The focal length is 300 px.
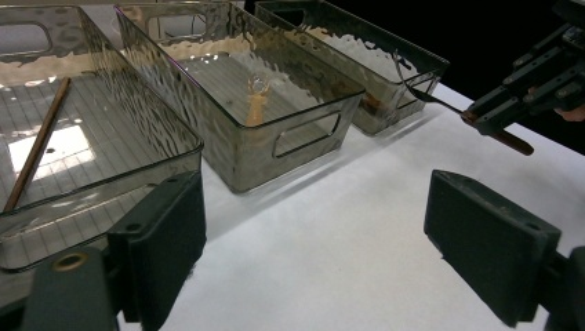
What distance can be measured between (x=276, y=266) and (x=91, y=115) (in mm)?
243

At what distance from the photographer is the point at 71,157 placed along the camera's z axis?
259 millimetres

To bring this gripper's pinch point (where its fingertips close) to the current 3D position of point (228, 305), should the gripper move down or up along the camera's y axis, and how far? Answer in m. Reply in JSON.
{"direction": "down", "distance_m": 0.087}

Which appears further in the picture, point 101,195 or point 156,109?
point 156,109

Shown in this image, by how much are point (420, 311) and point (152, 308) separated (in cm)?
21.7

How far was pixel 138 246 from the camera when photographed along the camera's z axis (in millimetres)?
62

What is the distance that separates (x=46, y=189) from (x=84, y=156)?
42 mm

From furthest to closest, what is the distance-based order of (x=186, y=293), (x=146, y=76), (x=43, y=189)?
1. (x=146, y=76)
2. (x=43, y=189)
3. (x=186, y=293)

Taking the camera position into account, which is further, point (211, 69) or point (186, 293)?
point (211, 69)

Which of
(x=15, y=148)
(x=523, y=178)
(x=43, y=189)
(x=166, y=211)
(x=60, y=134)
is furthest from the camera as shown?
(x=523, y=178)

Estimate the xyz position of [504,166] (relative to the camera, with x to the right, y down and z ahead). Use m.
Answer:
(0.282, 0.000, 0.395)

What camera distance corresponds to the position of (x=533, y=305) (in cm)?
6.8

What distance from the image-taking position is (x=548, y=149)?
1.494 feet

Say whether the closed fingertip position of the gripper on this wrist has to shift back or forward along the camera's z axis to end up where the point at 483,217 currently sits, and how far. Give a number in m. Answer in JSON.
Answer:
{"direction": "back", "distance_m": 0.038}

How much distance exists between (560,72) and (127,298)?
37.8cm

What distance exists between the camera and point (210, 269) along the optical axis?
0.708ft

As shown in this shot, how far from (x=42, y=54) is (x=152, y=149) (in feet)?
0.57

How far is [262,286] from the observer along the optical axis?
214 mm

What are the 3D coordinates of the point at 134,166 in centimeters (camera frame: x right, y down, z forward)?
(-14.1, 0.0, 26.6)

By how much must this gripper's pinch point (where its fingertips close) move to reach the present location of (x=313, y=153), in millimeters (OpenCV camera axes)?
(13, -20, 200)

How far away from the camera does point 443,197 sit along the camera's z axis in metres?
0.09

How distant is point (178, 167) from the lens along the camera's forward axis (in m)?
0.19

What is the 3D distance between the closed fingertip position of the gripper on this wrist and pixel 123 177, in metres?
0.12

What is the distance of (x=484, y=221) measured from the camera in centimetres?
7.5

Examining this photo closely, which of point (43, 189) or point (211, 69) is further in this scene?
point (211, 69)

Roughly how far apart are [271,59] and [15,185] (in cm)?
29.4

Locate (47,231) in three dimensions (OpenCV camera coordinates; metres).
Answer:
(-0.171, 0.046, 0.208)
